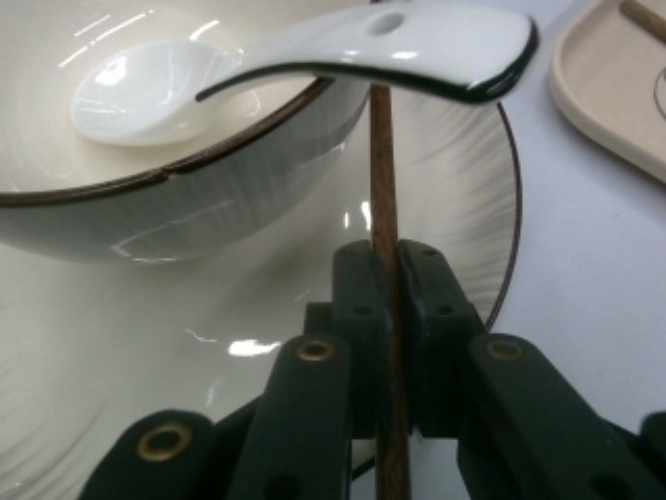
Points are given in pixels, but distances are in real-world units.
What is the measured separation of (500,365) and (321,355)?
27mm

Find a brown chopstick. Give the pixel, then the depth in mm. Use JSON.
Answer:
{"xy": [381, 157], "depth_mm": 112}

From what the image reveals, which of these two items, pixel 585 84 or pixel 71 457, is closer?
pixel 71 457

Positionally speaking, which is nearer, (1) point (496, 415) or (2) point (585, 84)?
(1) point (496, 415)

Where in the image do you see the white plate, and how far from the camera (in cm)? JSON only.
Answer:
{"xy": [452, 209], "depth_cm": 12.9}

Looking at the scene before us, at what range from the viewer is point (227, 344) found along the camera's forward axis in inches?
4.92

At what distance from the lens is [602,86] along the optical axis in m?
0.17

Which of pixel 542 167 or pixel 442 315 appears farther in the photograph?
pixel 542 167

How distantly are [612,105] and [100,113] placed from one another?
0.17 meters

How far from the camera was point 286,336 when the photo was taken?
0.13 m

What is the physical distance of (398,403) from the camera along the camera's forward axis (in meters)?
0.09

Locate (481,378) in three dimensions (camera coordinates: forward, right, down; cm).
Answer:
(6.5, 2.2, 1.9)

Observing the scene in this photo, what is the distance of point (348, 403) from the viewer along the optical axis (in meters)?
0.06

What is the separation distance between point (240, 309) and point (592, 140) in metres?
0.14

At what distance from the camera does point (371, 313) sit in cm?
7.8

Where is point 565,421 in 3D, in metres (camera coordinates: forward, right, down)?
(0.055, 0.029, 0.021)

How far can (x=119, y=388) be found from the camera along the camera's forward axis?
120 millimetres

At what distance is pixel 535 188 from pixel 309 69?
0.11m

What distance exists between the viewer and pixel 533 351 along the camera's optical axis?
0.07 meters

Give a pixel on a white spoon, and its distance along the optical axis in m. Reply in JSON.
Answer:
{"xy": [317, 59], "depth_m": 0.070}
